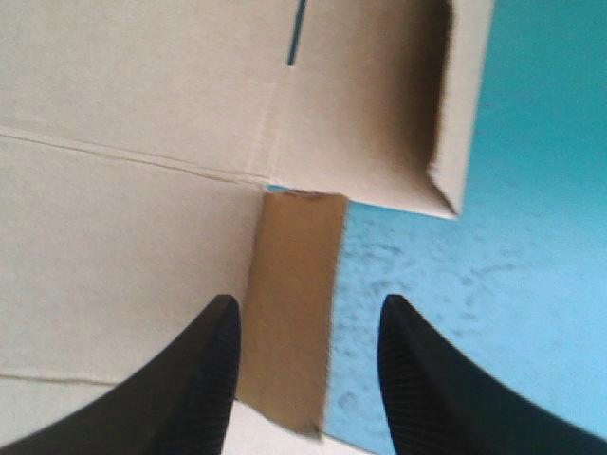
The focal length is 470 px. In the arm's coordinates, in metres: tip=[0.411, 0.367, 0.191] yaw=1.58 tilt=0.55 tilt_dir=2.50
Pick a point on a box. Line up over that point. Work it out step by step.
Box: pixel (153, 118)
Going straight down, the gripper lands at: (228, 286)
Error right in the picture ≈ -0.035 m
Error up in the picture ≈ 0.075 m
Picture right, in the arm's axes = (cos(yaw), sin(yaw)) = (cos(1.58), sin(1.58)) = (-0.009, 1.000)
Picture up, in the arm's axes = (-sin(yaw), cos(yaw)) = (-1.000, -0.009)
Move = error right * picture right + error up * picture up = -0.035 * (-0.009, 1.000) + 0.075 * (-1.000, -0.009) = (-0.075, -0.036) m
Target = tip + move = (0.411, 0.367) + (-0.075, -0.036) = (0.336, 0.331) m
Length of the move = sqrt((-0.075)^2 + (-0.036)^2) = 0.083 m
Lined up to begin with (within 0.02 m)? 0.083 >= 0.02, so no
